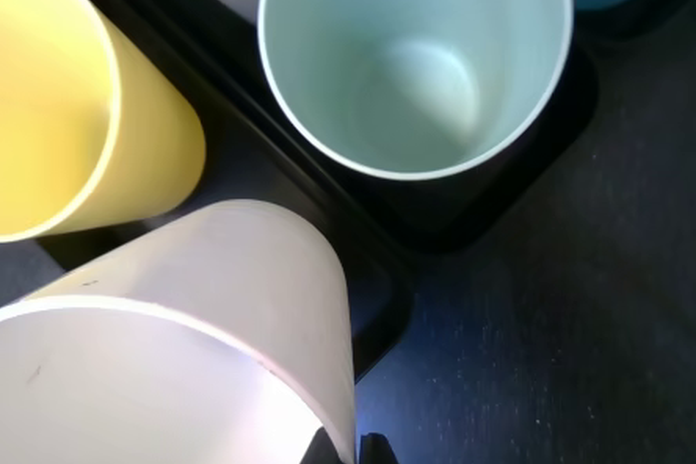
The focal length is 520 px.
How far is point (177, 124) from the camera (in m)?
0.17
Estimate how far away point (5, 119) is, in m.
0.17
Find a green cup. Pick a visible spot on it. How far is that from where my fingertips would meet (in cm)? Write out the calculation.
Where the fingertips would meet: at (350, 461), depth ≈ 9.7 cm
Green cup: at (416, 72), depth ≈ 19.7 cm
Forward = object depth - fingertip depth = 19.7 - 9.7 = 10.0 cm
Right of the fingertips ≈ 2.6 cm
Down from the fingertips ≈ -11.4 cm
Total distance = √(forward² + right² + down²) = √(10.0² + 2.6² + (-11.4)²) = 15.4 cm
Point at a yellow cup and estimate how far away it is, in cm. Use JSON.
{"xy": [35, 138], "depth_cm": 17.7}
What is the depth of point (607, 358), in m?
0.20
